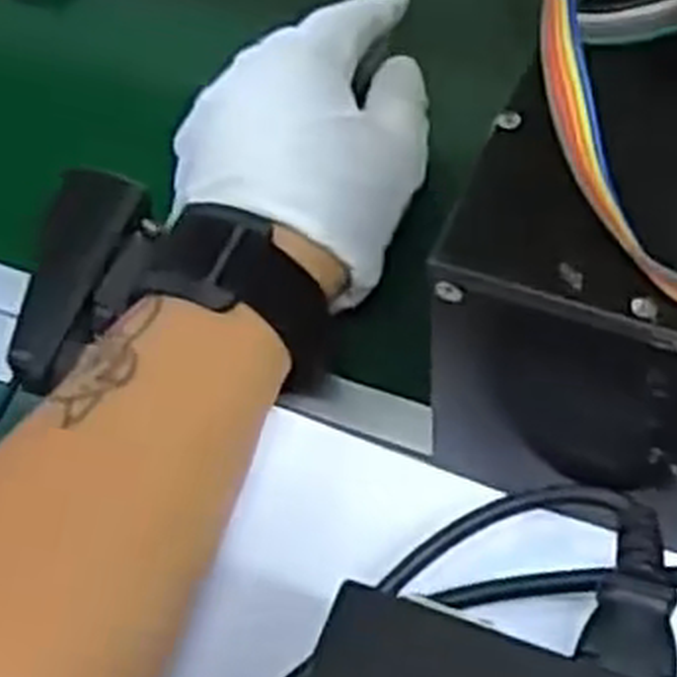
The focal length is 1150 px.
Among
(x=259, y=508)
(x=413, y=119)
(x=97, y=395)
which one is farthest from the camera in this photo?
(x=413, y=119)

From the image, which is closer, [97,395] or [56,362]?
[97,395]

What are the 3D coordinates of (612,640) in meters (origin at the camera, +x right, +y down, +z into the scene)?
(0.067, 0.073, 0.283)

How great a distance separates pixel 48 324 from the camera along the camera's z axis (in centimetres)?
35.1

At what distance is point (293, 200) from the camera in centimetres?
34.3

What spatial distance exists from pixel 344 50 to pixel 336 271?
76mm

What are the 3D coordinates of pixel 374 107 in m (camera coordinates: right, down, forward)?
(0.012, -0.078, 0.381)

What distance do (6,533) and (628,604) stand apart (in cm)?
15.6

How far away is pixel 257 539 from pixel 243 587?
0.014 meters

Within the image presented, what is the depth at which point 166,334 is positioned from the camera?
0.321m

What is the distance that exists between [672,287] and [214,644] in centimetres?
16.6

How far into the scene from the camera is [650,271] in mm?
250

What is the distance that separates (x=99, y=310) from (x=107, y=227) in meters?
0.026

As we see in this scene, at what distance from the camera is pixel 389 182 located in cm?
36.0

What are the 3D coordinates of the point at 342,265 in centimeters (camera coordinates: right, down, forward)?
(0.1, -2.2, 34.9)

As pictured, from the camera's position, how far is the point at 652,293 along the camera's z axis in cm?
25.2

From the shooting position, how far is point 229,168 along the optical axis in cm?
35.6

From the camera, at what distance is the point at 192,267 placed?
337 millimetres

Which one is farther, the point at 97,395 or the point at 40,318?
the point at 40,318

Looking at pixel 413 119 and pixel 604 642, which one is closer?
pixel 604 642

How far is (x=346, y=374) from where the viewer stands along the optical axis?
14.87 inches

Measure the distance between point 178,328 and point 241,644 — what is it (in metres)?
0.092

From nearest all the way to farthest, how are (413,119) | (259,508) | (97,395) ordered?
(97,395) < (259,508) < (413,119)
